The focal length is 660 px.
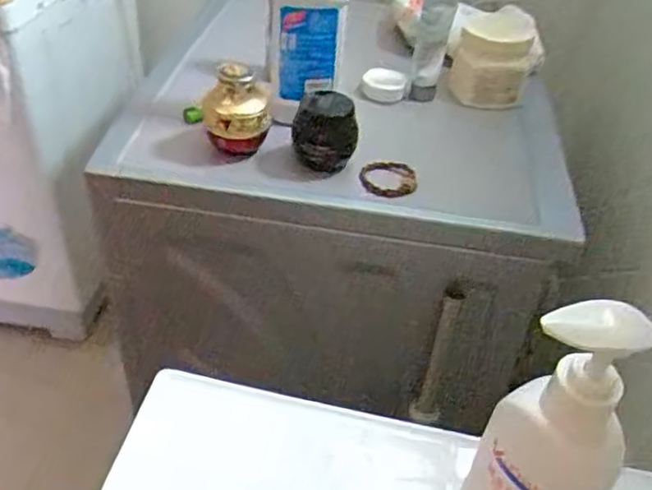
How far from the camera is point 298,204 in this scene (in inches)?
26.65

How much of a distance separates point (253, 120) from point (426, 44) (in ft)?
0.96

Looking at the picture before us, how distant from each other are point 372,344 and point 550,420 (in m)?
0.43

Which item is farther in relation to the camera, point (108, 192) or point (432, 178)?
point (432, 178)

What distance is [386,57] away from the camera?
3.217ft

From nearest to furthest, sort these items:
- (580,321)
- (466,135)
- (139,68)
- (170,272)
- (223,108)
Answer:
(580,321)
(223,108)
(170,272)
(466,135)
(139,68)

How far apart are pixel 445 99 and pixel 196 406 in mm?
510

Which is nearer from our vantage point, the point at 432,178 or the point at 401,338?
the point at 401,338

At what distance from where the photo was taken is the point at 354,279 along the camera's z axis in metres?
0.74

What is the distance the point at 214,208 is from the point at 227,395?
0.21m

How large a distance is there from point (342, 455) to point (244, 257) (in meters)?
0.28

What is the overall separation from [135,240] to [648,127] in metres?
0.64

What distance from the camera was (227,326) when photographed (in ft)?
2.67

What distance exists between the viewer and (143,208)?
70.0 cm

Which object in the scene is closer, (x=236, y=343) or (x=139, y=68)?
(x=236, y=343)

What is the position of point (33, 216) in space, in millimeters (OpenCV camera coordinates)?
(-556, -54, 1250)

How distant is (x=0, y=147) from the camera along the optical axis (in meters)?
1.13

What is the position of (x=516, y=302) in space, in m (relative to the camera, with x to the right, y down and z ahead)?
(0.209, 0.063, 0.721)

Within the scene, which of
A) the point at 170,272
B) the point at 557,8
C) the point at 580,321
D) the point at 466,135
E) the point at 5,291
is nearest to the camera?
the point at 580,321

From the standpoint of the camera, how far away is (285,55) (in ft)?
2.42

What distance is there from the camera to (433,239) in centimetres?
67.7

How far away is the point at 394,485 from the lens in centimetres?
52.6

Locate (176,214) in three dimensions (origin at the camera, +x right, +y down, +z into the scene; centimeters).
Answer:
(-15.9, -3.3, 70.0)
